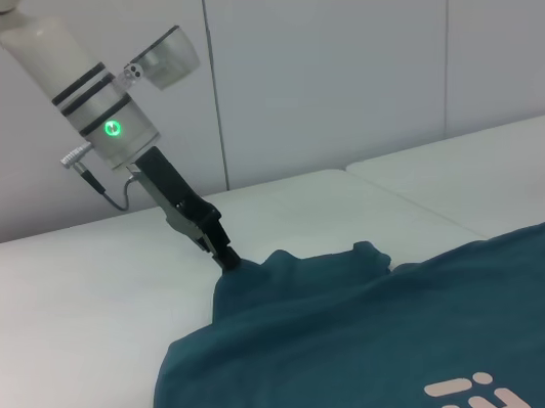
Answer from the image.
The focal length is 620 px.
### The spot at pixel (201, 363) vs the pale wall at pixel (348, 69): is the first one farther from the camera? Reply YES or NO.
NO

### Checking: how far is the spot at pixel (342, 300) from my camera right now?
56.7 centimeters

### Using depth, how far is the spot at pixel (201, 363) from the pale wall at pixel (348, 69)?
57.9 centimeters

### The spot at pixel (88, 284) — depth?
66.9 centimeters

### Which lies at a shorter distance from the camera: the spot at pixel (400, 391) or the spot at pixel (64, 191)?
The spot at pixel (400, 391)

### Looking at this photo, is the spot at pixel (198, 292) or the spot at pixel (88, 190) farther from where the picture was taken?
The spot at pixel (88, 190)

